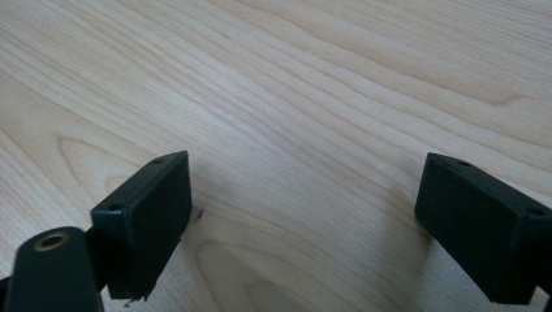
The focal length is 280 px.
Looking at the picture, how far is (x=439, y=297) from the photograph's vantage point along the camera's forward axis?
3.53 inches

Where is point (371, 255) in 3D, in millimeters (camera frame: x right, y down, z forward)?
(33, 34, 96)

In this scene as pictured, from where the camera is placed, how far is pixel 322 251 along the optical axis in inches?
3.80

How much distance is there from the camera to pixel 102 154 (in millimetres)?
115

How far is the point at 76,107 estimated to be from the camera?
4.95 inches

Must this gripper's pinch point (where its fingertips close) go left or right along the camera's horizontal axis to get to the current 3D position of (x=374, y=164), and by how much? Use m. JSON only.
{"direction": "right", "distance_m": 0.030}

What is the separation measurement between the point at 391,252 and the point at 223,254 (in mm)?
57

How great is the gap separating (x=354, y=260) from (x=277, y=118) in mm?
63

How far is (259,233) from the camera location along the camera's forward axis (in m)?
0.100

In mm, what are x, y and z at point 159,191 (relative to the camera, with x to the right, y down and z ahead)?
(-29, 9, 72)

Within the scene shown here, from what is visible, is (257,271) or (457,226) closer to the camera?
(457,226)

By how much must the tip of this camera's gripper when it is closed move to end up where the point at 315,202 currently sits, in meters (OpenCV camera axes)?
(0.006, 0.011, -0.008)

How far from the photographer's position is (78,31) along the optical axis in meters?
0.149

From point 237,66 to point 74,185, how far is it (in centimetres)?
8.5

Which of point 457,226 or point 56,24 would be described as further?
point 56,24

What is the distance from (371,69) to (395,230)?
0.248 ft

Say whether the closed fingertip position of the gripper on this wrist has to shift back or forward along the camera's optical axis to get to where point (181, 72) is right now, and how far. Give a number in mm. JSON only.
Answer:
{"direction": "forward", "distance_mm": 22}

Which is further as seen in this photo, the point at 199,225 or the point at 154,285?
the point at 199,225

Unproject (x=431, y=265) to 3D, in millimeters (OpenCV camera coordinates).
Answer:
(52, 37, 94)

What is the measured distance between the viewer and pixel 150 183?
0.228ft

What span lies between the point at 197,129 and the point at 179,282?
5.9 cm

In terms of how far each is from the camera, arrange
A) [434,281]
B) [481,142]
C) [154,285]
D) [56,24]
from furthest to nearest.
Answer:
1. [56,24]
2. [481,142]
3. [434,281]
4. [154,285]

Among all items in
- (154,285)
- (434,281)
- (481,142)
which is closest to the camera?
(154,285)

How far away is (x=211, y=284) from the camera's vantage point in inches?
3.63

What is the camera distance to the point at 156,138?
118mm

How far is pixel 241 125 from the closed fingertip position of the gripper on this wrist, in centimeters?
3.1

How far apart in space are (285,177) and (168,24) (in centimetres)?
10.8
